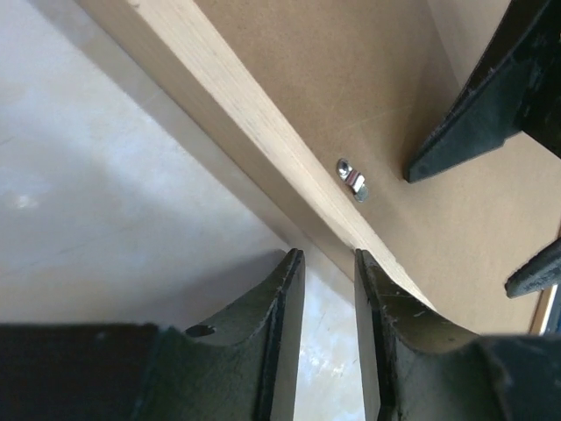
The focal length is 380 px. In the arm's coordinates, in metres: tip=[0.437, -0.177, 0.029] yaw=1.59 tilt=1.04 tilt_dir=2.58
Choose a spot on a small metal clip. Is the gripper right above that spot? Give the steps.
Small metal clip: pixel (351, 175)
Going straight down, the gripper lands at: (307, 255)
Error right in the picture ≈ 0.015 m
Error up in the picture ≈ 0.033 m
Picture right, in the arm's axes = (cos(yaw), sin(yaw)) = (cos(1.59), sin(1.59)) = (-0.019, 1.000)
Picture up, in the arm's axes = (-sin(yaw), cos(yaw)) = (-1.000, -0.019)
Move = error right * picture right + error up * picture up = 0.015 * (-0.019, 1.000) + 0.033 * (-1.000, -0.019) = (-0.033, 0.014) m
Target = tip + move = (0.437, -0.177) + (-0.033, 0.014) = (0.404, -0.163) m
Distance to move = sqrt((-0.033)^2 + 0.014^2) = 0.036 m
Lined up (within 0.02 m)? 0.036 >= 0.02, so no
